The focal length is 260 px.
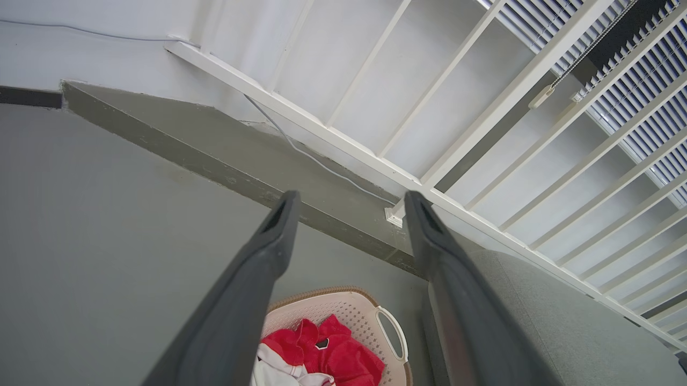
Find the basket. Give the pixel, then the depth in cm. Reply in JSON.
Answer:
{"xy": [344, 310], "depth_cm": 58.2}

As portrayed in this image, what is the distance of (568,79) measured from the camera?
797 millimetres

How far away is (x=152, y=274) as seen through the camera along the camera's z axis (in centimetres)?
49.2

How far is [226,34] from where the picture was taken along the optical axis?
72.9 centimetres

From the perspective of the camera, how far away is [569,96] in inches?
33.36

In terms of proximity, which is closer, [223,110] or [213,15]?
[213,15]

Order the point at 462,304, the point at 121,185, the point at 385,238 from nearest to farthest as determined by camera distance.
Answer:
the point at 462,304 < the point at 121,185 < the point at 385,238

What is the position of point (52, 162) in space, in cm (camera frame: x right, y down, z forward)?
(-62.0, -4.6, 53.0)

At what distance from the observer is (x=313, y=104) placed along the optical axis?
100.2 centimetres

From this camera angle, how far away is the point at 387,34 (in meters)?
0.645

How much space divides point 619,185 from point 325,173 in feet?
3.392

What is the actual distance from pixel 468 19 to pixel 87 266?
1166mm

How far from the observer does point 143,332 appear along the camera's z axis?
423 mm

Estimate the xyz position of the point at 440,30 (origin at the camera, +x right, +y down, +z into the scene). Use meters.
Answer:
(0.323, -0.508, 0.858)

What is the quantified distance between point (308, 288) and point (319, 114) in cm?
64.5

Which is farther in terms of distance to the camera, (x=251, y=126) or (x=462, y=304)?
(x=251, y=126)

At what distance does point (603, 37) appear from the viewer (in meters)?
0.702

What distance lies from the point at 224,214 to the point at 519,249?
42.84 inches
